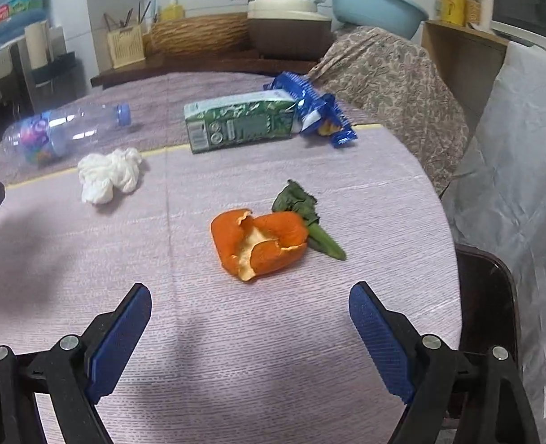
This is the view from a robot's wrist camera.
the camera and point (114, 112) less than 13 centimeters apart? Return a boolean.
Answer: False
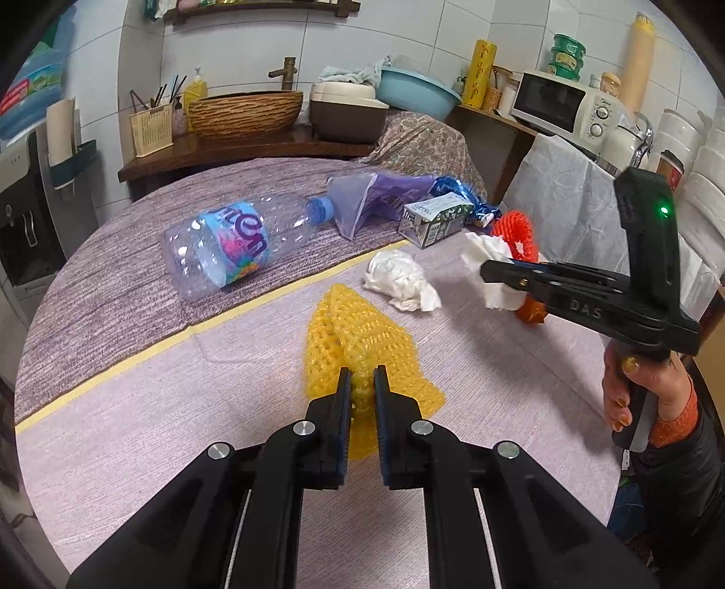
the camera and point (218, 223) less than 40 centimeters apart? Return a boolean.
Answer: True
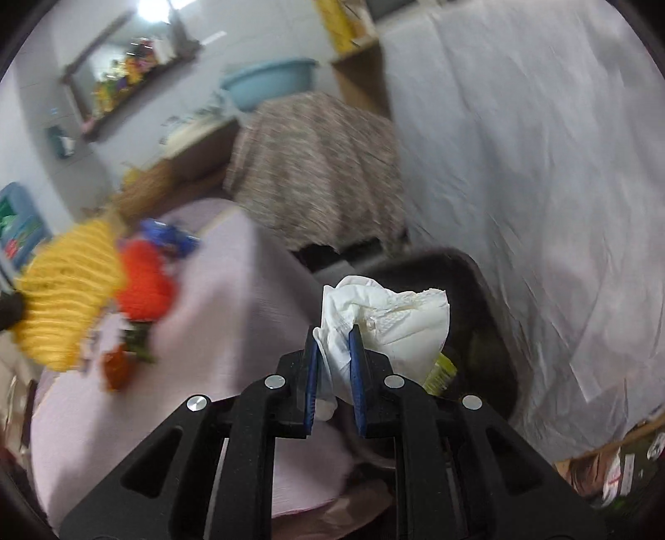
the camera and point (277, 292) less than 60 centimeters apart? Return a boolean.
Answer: True
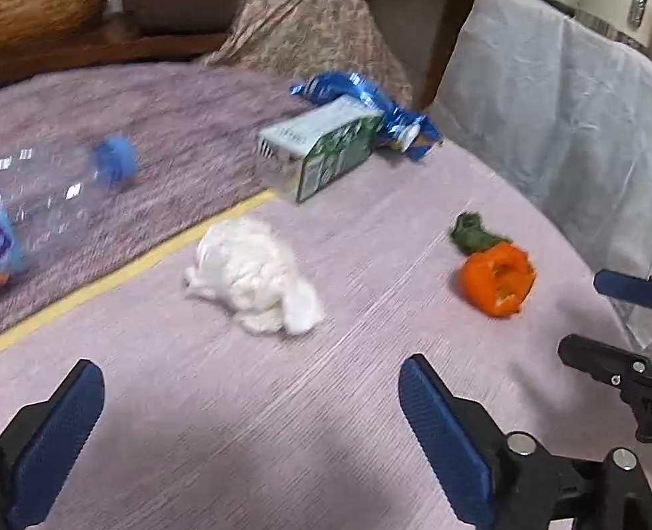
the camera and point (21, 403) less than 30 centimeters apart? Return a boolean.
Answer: True
